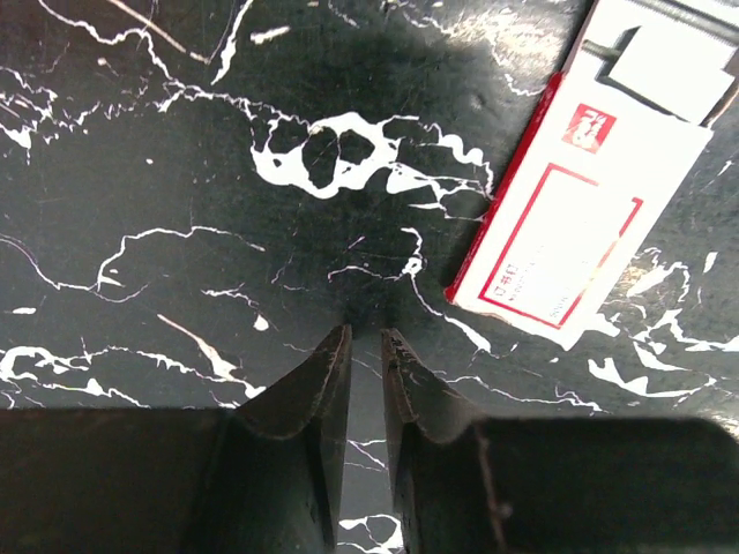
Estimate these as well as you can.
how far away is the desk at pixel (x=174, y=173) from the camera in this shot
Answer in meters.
approx. 0.142 m

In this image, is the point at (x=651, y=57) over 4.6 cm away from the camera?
yes

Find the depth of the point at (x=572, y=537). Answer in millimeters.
approx. 29 mm

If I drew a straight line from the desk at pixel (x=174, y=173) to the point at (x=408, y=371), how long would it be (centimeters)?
approx. 9.7 cm

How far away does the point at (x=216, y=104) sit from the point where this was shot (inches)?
approx. 5.2 in

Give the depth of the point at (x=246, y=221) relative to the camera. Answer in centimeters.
approx. 14.4 cm

